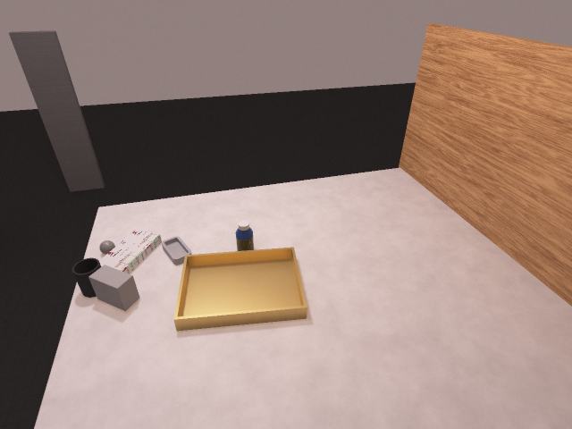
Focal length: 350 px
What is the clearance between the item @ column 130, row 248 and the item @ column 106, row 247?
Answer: 0.009 m
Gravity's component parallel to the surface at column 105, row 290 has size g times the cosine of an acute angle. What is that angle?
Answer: 0°
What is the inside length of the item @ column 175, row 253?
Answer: 0.086 m
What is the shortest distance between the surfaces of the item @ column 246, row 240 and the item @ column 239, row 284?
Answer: 0.021 m
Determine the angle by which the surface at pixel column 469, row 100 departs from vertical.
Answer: 0°
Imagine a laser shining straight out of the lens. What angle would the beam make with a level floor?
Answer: 34°
